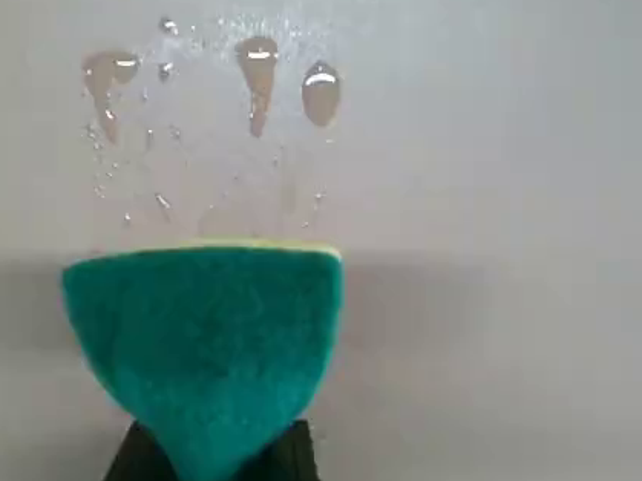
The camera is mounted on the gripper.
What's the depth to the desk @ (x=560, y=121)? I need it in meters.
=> Approximately 0.19 meters
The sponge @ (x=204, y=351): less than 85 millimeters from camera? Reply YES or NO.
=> NO
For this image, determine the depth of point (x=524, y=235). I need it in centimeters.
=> Approximately 20 centimeters
